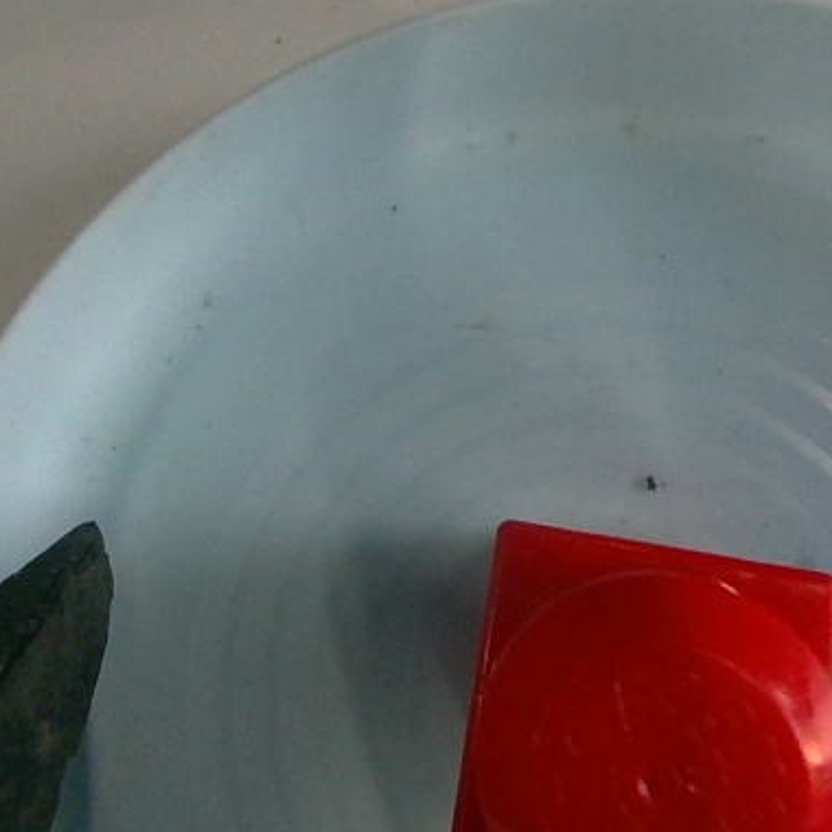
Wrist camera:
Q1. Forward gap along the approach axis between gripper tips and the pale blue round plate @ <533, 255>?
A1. Roughly 4.3 cm.

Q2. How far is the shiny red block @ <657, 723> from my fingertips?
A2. Roughly 3.3 cm.

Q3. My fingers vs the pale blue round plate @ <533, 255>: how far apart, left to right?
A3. 1.0 cm right.

